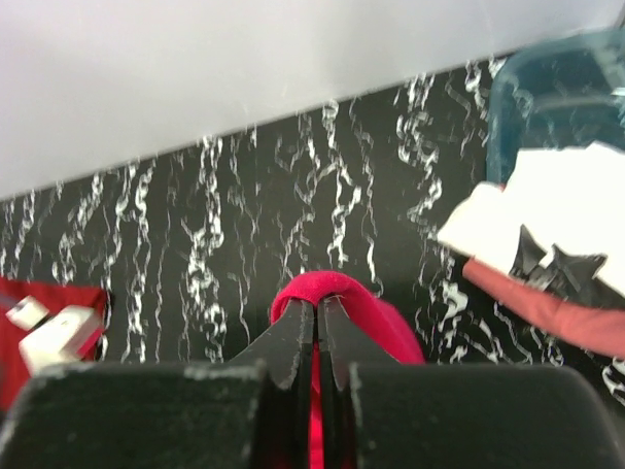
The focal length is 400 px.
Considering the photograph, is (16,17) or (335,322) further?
(16,17)

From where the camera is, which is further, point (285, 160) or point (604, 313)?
point (285, 160)

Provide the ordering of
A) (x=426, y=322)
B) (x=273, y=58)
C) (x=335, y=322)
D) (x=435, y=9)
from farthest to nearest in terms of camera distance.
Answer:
(x=273, y=58) → (x=435, y=9) → (x=426, y=322) → (x=335, y=322)

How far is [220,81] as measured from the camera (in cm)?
60.4

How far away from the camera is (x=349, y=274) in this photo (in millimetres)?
519

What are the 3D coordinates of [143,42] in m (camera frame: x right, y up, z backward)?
(-0.222, 0.252, -0.536)

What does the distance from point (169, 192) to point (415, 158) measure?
40.5cm

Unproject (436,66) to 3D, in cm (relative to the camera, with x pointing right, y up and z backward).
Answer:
(18.7, 25.4, -60.8)

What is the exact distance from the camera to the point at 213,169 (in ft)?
2.214

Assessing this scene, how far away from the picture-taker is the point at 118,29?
0.517 metres

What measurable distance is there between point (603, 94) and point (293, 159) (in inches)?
16.67

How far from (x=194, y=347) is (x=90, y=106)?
0.403 m

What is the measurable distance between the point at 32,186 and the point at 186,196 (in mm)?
365

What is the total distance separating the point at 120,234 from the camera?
678mm

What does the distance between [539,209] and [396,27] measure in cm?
32.3

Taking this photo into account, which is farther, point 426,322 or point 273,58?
point 273,58

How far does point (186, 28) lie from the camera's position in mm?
522

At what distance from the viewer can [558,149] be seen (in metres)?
0.501

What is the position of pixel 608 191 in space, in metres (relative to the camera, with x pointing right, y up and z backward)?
(0.282, 0.041, -0.376)

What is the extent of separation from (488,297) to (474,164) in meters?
0.182

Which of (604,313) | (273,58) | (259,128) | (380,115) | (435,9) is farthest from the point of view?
(259,128)

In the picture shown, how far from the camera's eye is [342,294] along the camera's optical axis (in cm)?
13.7

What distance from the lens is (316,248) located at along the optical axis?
55.0cm
